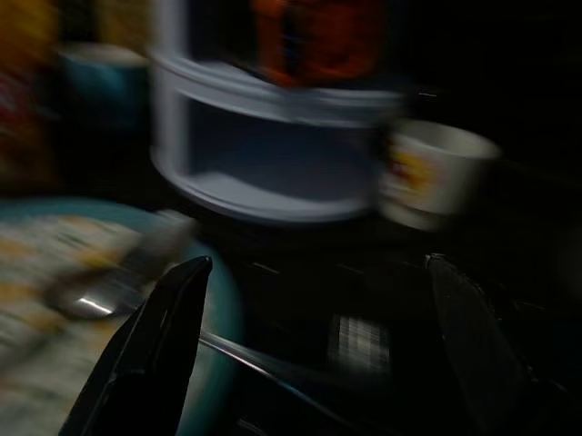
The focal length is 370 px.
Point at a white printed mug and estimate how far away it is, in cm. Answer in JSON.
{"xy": [433, 172], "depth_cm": 32.8}
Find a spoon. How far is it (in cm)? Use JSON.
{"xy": [101, 291], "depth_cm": 19.1}
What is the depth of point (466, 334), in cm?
8.5
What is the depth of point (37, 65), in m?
0.30
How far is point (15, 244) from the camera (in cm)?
21.0
